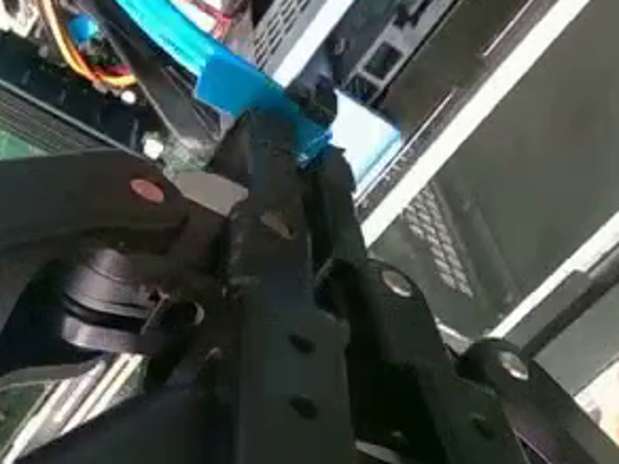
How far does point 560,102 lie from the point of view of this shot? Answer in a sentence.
The distance between the lens and point 560,102 is 277 millimeters.
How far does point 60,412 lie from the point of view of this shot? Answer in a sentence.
The distance between the lens and point 60,412 is 324 millimeters.
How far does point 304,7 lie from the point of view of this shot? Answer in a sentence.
The distance between the lens and point 304,7 is 203 millimeters.
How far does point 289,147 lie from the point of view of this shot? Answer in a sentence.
The distance between the lens and point 289,147 is 146 millimeters.
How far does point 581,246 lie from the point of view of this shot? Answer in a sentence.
The distance between the lens and point 581,246 is 201 millimeters.
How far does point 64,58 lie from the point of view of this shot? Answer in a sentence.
The distance between the lens and point 64,58 is 298 millimeters.
